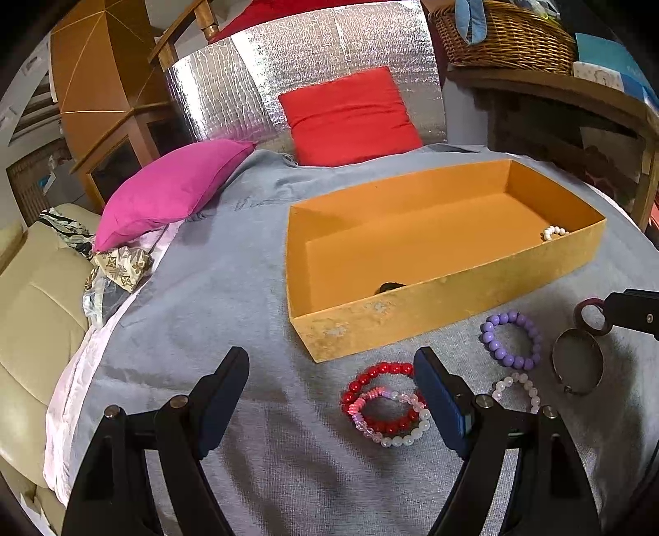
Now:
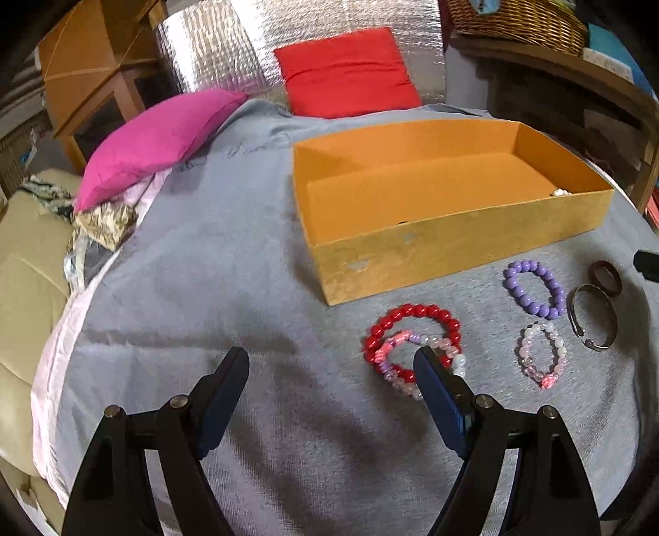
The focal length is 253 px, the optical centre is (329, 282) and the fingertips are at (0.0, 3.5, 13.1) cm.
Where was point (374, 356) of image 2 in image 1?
[348, 408]
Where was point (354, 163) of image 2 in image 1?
[348, 220]
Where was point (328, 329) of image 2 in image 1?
[314, 383]
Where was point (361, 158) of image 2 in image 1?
[355, 216]
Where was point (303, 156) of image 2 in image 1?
[300, 217]
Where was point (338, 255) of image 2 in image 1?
[317, 324]
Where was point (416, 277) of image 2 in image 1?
[394, 337]
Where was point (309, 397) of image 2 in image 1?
[295, 440]
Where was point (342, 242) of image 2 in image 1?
[318, 314]
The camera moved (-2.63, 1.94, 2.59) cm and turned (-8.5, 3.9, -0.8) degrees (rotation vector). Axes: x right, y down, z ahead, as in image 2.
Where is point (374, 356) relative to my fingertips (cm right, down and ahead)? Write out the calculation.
In image 1: (348, 408)
Lens distortion: small
With the camera's turn undone = (348, 408) rotated by (8.5, -3.9, 0.8) degrees = (329, 364)
Parallax in x = 329 − 374 = -45 px
Pixels from centre = 329 − 329 = 0 px
Depth = (focal length × move right − pixels from centre × move ahead) / parallax = (253 × (-2.63) − 0 × 2.59) / (-45) = (-665.39 − 0) / (-45) = -665.39 / (-45) = 14.8 cm
Right of the camera ≈ 2.8 cm
Down from the camera ≈ 4.5 cm
Offset = (right, down, depth) − fingertips = (2.8, 4.5, 14.8) − (0.0, 3.5, 13.1) = (2.8, 1.0, 1.7) cm
Would closing now pinch that exact spot? maybe
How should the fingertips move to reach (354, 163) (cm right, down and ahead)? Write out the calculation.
In image 1: (348, 220)
Lens distortion: small
With the camera's turn undone = (348, 220) rotated by (8.5, -3.9, 0.8) degrees = (332, 179)
Parallax in x = 332 − 354 = -22 px
Pixels from centre = 332 − 329 = 3 px
Depth = (focal length × move right − pixels from centre × move ahead) / parallax = (253 × (-2.63) − 3 × 2.59) / (-22) = (-665.39 − 7.77) / (-22) = -673.16 / (-22) = 30.6 cm
Right of the camera ≈ 3.3 cm
Down from the camera ≈ -15.8 cm
Offset = (right, down, depth) − fingertips = (3.3, -15.8, 30.6) − (0.0, 3.5, 13.1) = (3.3, -19.3, 17.5) cm
Would closing now pinch that exact spot? no
